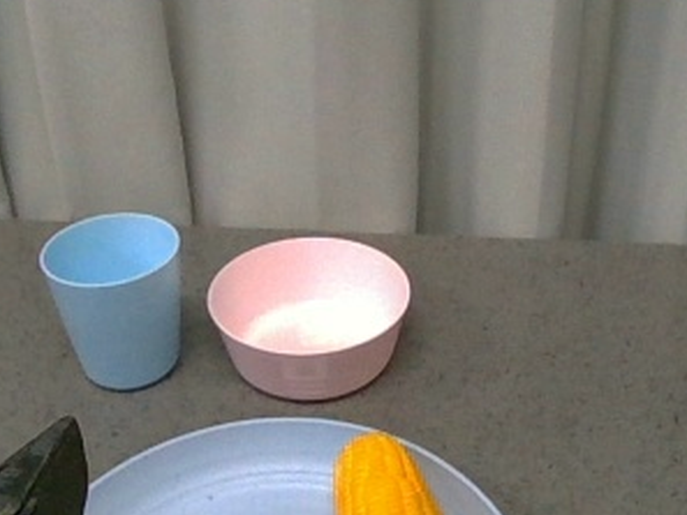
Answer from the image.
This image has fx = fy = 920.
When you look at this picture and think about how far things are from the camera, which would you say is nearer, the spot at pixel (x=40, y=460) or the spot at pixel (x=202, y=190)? spot at pixel (x=40, y=460)
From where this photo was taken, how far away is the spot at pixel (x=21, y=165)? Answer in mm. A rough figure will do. 714
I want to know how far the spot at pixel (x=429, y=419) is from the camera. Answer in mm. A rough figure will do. 516
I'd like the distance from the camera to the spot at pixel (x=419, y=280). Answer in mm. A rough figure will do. 638
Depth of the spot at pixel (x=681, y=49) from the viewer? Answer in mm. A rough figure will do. 611
